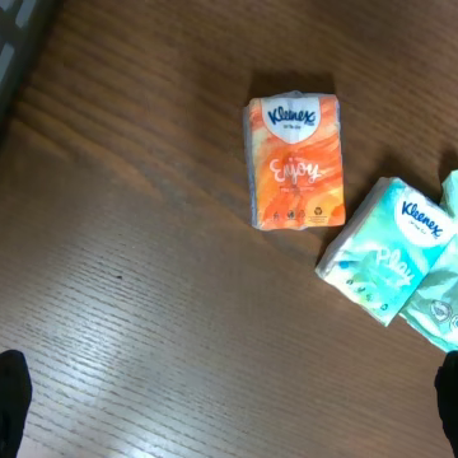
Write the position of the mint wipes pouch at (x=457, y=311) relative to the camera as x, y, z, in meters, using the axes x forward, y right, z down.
[0.248, 0.137, 0.049]
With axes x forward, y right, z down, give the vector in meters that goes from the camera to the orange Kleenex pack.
[0.229, 0.034, -0.061]
